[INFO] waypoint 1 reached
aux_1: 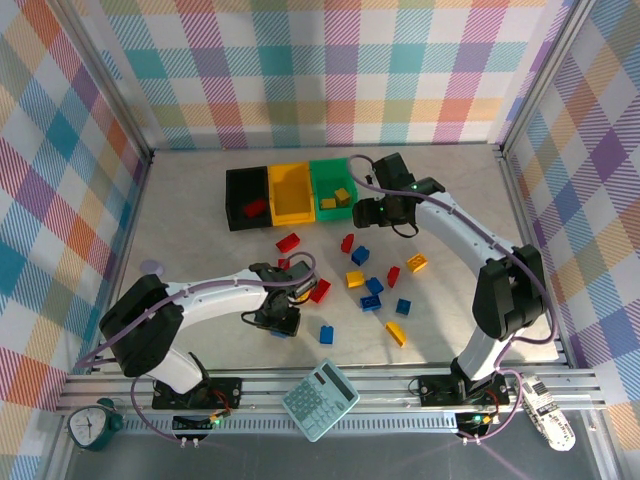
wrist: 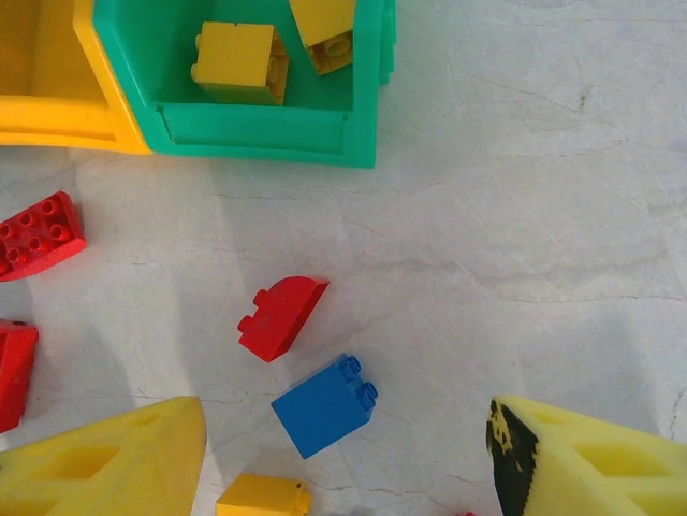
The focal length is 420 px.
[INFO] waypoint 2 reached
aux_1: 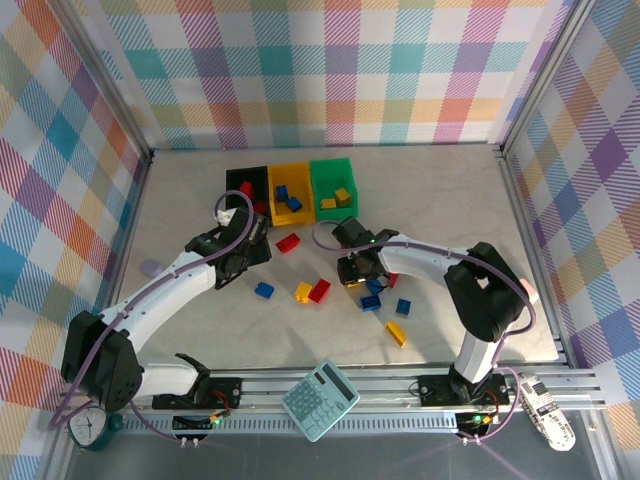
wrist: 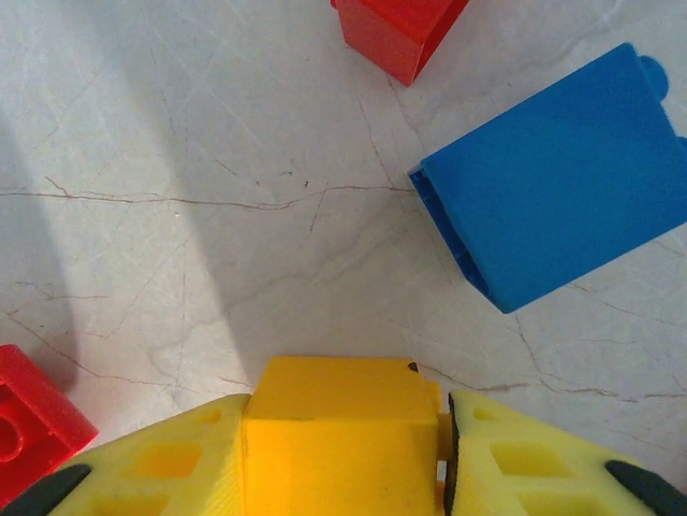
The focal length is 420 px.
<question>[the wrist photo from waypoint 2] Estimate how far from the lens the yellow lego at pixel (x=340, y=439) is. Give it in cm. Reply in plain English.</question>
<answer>It's roughly 8.1 cm from the lens.</answer>
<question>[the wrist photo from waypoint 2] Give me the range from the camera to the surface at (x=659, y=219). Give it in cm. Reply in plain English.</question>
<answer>The camera is 7.1 cm from the surface at (x=659, y=219).</answer>
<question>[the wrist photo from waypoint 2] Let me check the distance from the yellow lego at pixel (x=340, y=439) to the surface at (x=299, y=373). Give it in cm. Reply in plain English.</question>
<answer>Looks like 2.4 cm.</answer>
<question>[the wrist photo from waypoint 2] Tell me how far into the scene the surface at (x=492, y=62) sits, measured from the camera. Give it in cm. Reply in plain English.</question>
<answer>9.8 cm from the camera.</answer>
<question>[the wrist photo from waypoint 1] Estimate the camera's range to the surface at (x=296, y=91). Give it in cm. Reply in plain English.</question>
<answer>24.0 cm.</answer>
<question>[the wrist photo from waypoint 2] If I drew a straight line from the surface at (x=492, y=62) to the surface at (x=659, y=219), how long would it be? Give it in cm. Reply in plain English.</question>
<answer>I get 5.1 cm.</answer>
